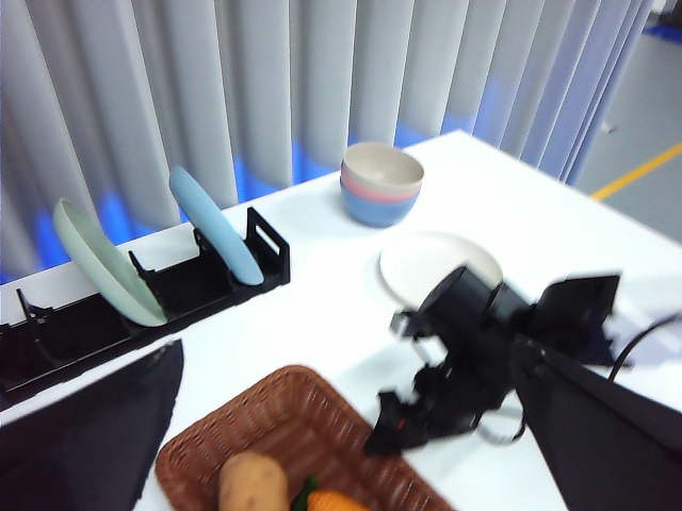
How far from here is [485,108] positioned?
1.336 metres

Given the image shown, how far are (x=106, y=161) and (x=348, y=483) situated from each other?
61.4cm

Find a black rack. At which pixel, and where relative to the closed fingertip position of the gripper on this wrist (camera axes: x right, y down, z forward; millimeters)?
[204, 281], offset (-224, 12, 614)

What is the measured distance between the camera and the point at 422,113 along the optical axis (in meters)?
1.177

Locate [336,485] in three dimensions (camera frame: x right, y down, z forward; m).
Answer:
(-0.014, 0.252, 0.533)

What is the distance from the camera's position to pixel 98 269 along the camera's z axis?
0.541 metres

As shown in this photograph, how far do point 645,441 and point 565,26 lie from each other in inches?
57.72

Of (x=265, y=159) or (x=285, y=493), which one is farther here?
(x=265, y=159)

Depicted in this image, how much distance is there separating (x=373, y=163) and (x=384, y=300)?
0.984 ft

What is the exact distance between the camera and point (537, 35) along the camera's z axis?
4.249 feet

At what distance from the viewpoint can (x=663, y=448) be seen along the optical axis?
3.09 inches

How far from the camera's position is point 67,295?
73.2cm

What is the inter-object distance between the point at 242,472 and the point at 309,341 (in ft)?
0.815

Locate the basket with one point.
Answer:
[289,416]

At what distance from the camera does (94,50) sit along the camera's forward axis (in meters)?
0.658

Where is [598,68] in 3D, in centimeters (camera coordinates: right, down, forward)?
(75.9, -57.3, 148.3)

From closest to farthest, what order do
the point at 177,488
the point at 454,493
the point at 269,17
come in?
the point at 177,488 < the point at 454,493 < the point at 269,17

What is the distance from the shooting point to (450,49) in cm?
108.5

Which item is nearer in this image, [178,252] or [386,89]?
[178,252]
